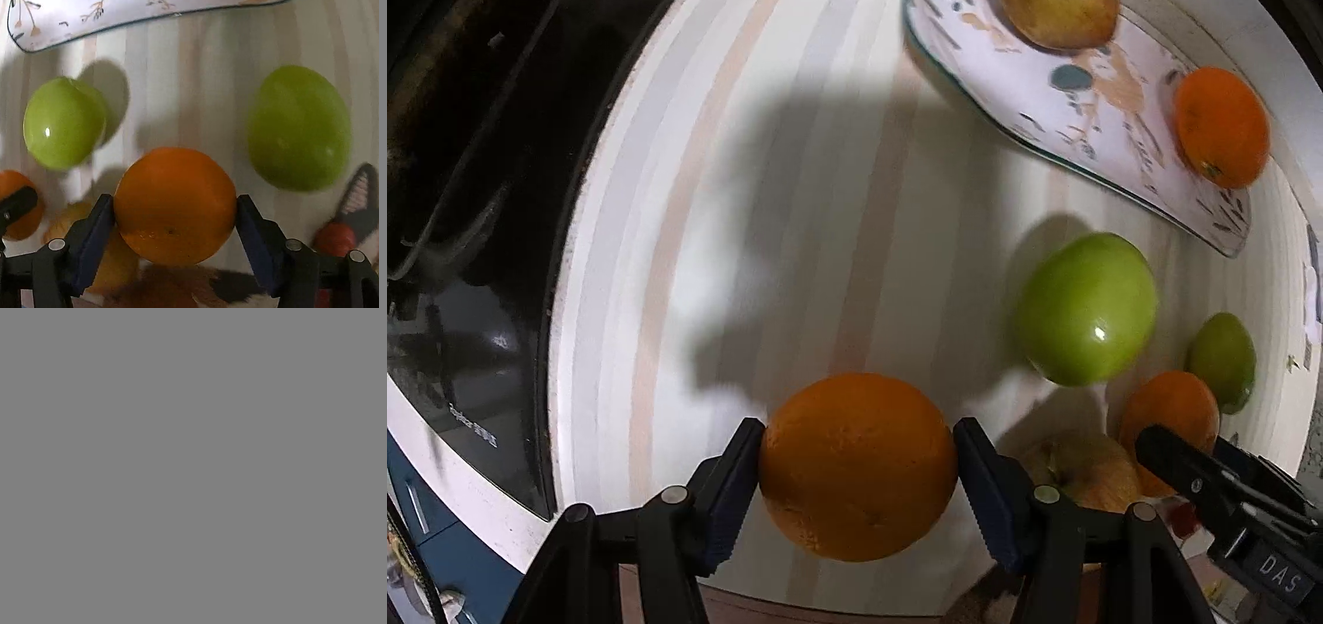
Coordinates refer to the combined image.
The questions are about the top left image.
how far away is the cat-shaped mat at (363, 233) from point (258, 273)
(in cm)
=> 11.0 centimetres
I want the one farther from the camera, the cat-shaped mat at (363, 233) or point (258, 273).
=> the cat-shaped mat at (363, 233)
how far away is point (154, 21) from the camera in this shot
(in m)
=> 0.141 metres
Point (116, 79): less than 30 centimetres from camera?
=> yes
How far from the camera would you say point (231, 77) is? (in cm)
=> 13.5 centimetres
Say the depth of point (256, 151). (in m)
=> 0.101 metres
